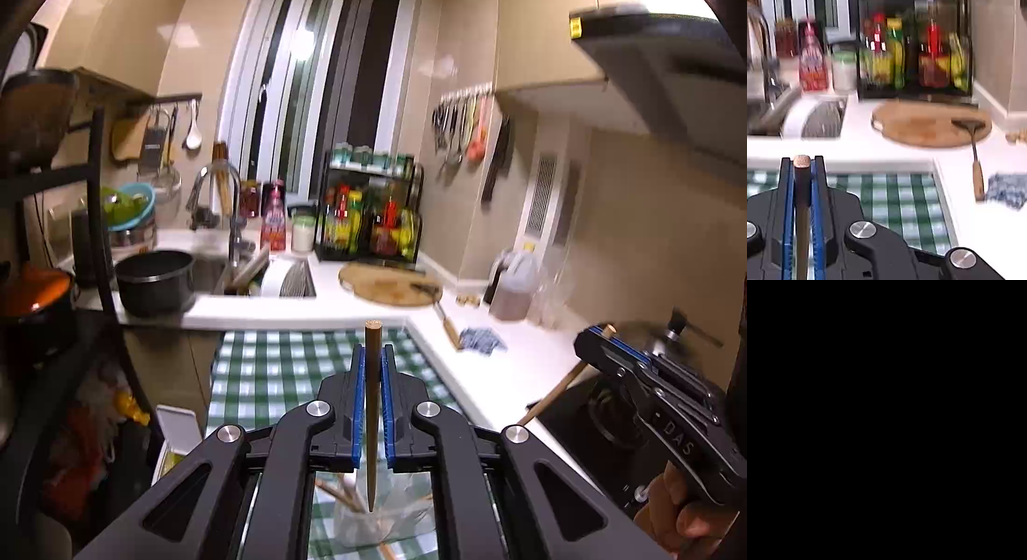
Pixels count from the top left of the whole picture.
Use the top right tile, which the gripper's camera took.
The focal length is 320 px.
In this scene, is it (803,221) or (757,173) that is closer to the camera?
(803,221)

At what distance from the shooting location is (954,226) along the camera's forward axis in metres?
0.541

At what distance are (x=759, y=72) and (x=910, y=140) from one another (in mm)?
651

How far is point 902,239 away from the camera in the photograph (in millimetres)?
83

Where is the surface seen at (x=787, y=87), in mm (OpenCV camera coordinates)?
(-347, -183, 1086)

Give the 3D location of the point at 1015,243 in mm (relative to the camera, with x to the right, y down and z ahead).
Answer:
(222, 174, 493)

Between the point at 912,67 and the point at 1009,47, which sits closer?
the point at 1009,47

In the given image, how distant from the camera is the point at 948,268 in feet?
0.247

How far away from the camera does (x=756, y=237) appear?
0.076m

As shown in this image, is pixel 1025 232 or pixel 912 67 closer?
pixel 1025 232

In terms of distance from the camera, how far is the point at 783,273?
0.230 feet

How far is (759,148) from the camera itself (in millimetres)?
782

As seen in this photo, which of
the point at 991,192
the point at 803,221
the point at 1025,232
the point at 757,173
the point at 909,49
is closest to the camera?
the point at 803,221

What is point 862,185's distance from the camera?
0.734m

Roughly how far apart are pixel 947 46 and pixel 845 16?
0.455m

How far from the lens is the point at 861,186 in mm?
734

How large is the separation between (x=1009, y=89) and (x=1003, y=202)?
35.0 centimetres

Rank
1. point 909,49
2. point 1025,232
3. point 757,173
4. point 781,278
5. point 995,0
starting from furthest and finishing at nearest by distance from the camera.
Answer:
1. point 909,49
2. point 995,0
3. point 757,173
4. point 1025,232
5. point 781,278

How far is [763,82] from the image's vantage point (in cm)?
113.7

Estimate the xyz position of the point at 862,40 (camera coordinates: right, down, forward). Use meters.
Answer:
(-0.082, -0.350, 1.103)

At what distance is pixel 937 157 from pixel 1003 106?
268 mm

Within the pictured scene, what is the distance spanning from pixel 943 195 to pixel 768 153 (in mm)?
435

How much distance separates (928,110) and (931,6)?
398 mm
